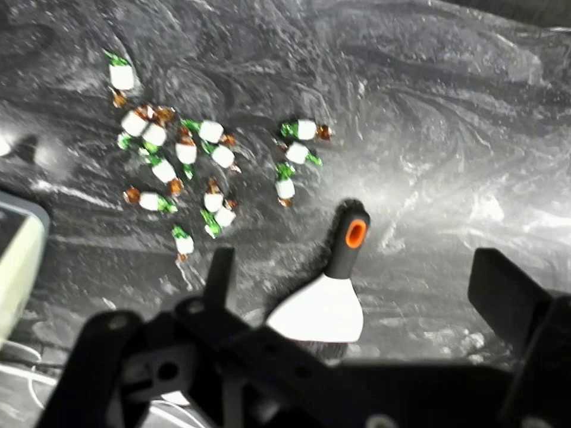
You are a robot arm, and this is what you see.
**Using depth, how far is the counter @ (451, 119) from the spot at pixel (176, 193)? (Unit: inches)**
~13 in

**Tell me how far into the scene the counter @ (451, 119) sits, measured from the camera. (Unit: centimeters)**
~51 cm

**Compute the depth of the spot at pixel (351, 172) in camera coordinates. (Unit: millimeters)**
~529 mm

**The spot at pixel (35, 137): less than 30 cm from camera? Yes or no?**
No

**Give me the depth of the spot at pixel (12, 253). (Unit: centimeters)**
~43 cm

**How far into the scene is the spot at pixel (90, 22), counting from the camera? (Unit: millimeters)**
~401 mm

